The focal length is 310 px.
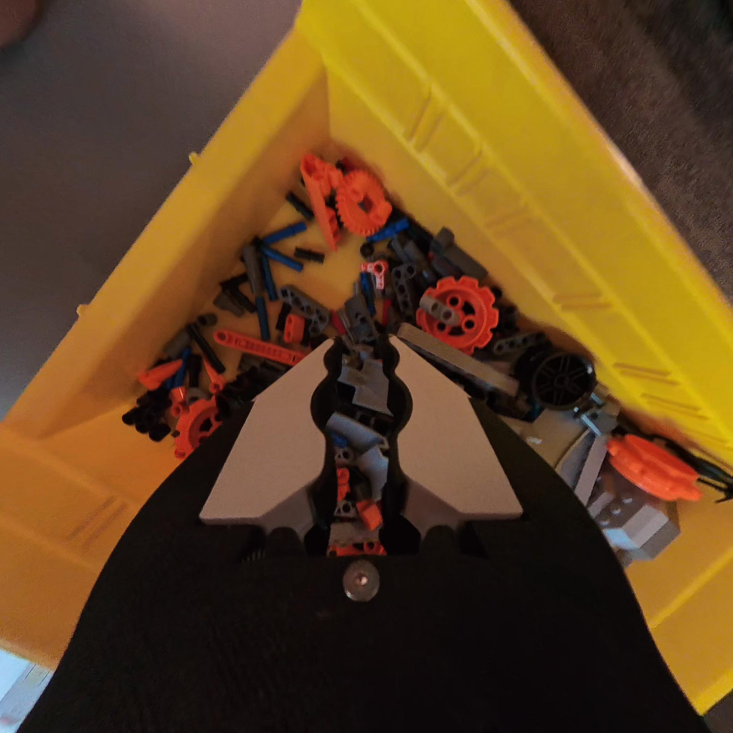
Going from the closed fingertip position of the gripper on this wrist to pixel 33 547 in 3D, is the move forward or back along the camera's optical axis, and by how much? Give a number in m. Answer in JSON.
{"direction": "back", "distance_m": 0.046}

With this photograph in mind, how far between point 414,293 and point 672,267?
0.331 feet

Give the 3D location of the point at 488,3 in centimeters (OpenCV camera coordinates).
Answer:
(2.8, -8.2, 7.0)

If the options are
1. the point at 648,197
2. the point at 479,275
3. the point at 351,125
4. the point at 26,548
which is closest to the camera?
the point at 648,197

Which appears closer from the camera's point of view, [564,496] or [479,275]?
[564,496]

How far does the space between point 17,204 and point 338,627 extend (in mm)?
235

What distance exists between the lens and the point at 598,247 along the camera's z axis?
100 mm

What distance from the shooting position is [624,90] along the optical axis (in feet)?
2.71

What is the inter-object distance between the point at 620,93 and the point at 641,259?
1178 millimetres

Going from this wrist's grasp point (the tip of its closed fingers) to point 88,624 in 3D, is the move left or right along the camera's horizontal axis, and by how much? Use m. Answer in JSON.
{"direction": "left", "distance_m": 0.042}

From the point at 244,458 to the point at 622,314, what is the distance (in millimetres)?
140

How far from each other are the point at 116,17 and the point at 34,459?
20.2cm

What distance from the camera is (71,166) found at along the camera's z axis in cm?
15.3

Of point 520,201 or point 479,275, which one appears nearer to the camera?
point 520,201

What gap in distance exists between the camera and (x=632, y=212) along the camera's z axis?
8.4 centimetres

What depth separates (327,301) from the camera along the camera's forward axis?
0.577 ft

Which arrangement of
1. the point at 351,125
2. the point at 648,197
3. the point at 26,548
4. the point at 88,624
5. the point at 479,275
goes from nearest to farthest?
the point at 88,624
the point at 648,197
the point at 26,548
the point at 351,125
the point at 479,275

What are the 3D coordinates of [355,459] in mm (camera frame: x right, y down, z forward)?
(-6, 50, 164)

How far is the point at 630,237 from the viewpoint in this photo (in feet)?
0.30

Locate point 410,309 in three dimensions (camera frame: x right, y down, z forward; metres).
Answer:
(0.023, -0.031, 0.164)

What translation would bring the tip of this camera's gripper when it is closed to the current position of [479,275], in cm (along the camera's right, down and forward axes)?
(5.9, -3.3, 0.2)

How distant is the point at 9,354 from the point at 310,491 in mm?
210

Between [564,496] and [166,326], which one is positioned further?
[166,326]

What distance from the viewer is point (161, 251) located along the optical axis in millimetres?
120

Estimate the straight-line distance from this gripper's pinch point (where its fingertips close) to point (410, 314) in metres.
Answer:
0.03

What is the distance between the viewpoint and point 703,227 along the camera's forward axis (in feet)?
3.05

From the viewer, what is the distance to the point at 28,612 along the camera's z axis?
9.6 cm
